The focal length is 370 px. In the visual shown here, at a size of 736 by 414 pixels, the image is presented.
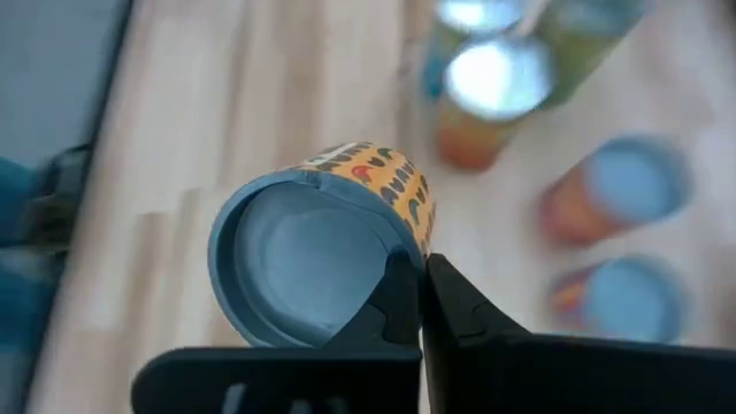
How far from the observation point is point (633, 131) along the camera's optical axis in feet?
1.274

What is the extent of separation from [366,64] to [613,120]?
0.264 meters

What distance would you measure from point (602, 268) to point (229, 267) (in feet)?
0.812

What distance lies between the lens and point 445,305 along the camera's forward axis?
2.80 inches

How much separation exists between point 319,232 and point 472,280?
0.219 m

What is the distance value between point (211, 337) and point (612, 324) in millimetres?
329

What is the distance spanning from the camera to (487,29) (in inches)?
10.36

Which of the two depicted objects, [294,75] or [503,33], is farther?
[294,75]

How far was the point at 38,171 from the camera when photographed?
1.255 feet

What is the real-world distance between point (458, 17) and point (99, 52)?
43.9cm

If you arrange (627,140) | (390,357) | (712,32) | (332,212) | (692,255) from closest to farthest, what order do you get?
(390,357) → (332,212) → (627,140) → (692,255) → (712,32)

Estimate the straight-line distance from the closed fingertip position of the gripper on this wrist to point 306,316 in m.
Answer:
0.039

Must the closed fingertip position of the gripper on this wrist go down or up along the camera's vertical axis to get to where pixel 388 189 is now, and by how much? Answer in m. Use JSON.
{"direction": "up", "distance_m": 0.024}

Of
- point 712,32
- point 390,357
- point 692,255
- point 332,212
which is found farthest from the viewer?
point 712,32

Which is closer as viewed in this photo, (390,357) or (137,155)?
(390,357)

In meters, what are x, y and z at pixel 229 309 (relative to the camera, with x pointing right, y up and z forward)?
(-0.044, -0.031, 0.110)

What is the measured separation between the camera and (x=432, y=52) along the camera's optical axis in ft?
1.018

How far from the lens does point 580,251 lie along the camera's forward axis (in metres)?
0.309

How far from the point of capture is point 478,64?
0.253m

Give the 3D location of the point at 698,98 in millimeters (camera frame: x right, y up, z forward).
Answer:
(354, 120, 398)

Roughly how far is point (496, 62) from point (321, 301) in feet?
0.702

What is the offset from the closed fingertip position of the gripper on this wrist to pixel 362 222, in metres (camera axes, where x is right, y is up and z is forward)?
(-0.014, 0.014, 0.002)

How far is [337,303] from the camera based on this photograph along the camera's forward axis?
117 millimetres

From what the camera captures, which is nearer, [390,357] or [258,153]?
[390,357]

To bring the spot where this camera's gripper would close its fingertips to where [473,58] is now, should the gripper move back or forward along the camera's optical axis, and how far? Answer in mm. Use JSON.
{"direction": "forward", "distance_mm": 146}

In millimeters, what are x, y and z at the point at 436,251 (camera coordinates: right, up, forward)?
(52, -37, 313)

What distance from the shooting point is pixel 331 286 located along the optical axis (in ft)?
0.383
